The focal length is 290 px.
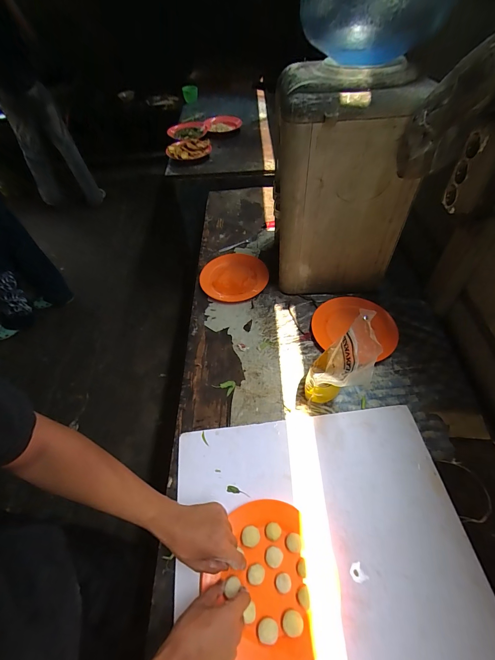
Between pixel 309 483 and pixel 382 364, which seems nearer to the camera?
pixel 309 483

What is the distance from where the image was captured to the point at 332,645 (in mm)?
437

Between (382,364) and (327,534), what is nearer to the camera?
(327,534)

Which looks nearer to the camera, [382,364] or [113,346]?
[382,364]

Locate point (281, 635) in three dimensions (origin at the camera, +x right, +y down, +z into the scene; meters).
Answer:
(0.053, 0.477, 0.444)

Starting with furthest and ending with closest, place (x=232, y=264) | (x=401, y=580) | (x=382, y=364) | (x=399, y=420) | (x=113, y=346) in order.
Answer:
1. (x=113, y=346)
2. (x=232, y=264)
3. (x=382, y=364)
4. (x=399, y=420)
5. (x=401, y=580)

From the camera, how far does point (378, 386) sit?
700mm

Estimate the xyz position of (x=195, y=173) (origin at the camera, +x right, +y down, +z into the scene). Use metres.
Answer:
(-0.220, -0.665, 1.209)

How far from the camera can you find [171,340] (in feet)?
5.460

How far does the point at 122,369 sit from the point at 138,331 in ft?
0.871

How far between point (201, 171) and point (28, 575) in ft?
4.254

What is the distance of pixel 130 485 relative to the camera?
0.422 meters

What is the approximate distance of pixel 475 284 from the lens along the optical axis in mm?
713

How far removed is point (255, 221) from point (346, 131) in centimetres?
57.7

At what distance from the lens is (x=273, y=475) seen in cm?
58.4

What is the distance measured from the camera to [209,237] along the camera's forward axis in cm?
104.9

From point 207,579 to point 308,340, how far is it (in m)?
0.550

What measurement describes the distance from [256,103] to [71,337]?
1.572 m

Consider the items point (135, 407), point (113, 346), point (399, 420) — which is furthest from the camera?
point (113, 346)

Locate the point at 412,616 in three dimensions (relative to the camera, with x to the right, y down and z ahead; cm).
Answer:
(26.3, 45.6, 45.4)

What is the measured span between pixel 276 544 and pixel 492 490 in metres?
0.434

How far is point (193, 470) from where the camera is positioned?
0.598m

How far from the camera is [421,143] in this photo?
550 millimetres
